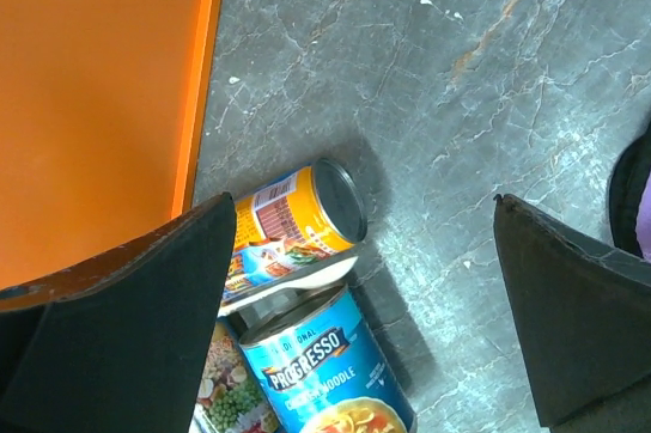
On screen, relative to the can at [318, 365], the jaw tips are higher.
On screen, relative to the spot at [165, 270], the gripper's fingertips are higher.
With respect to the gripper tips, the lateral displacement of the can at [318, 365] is 2.9 centimetres to the left.
